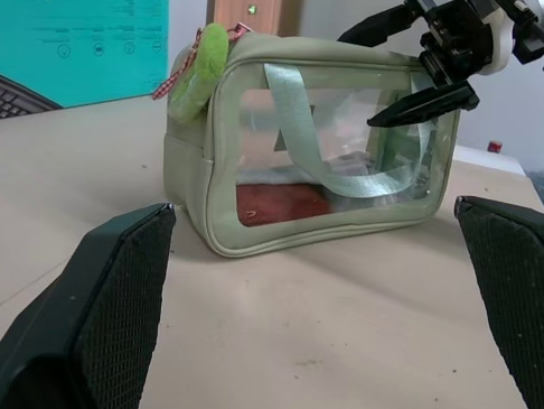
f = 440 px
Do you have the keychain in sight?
yes
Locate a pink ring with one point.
no pink ring in view
